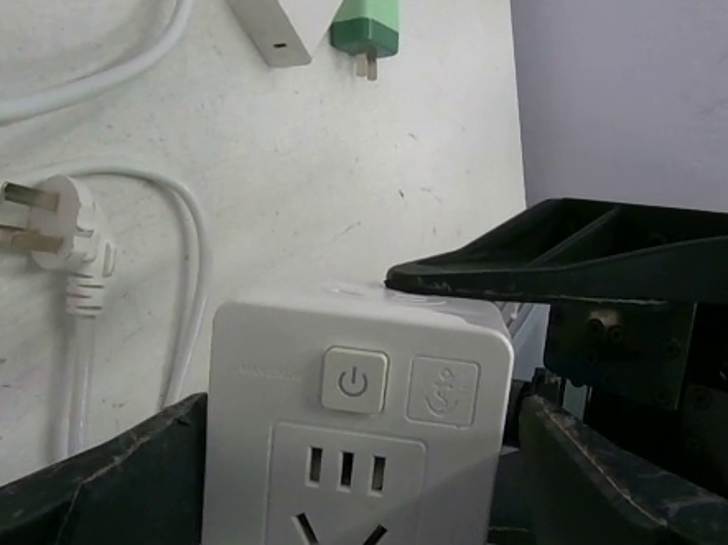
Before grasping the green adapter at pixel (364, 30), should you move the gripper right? no
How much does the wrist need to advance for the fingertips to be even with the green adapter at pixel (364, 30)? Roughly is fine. Roughly 29 centimeters.
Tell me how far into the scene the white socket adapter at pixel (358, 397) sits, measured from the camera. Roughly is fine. Roughly 13 centimeters.
